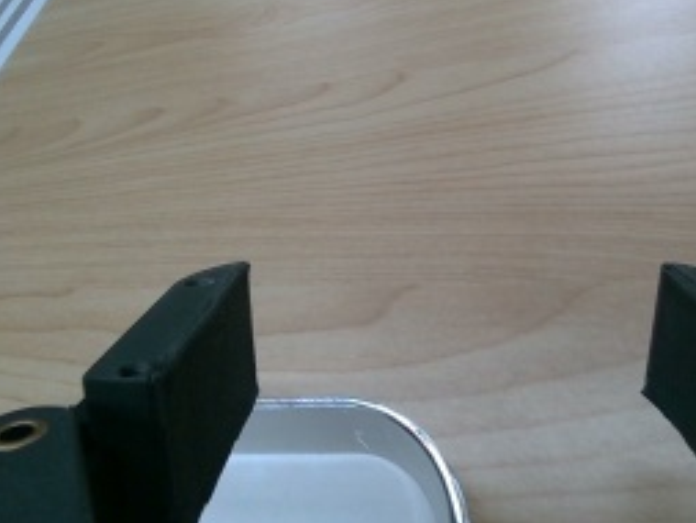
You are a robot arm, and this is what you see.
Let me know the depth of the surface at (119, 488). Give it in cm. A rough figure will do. 7 cm from the camera.
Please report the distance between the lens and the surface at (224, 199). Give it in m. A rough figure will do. I'd estimate 0.23 m.
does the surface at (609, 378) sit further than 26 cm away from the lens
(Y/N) N
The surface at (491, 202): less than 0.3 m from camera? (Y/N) Y
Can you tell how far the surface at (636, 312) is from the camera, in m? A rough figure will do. Roughly 0.15 m from the viewpoint.
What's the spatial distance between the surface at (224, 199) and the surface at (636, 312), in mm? ~152 mm
